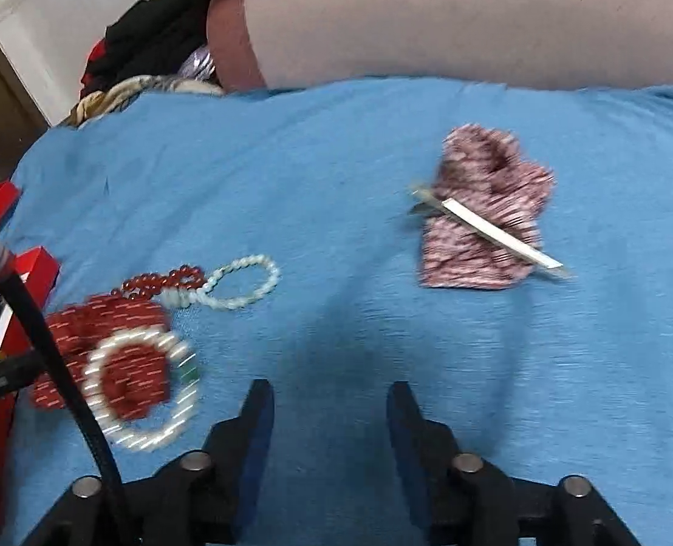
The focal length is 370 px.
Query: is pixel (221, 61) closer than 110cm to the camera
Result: yes
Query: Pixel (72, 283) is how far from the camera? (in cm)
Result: 26.6cm
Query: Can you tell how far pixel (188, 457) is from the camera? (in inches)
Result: 2.8in
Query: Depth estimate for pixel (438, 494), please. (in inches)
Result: 2.5in
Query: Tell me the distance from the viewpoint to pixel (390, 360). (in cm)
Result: 15.8cm
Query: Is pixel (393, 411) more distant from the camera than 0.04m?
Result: yes
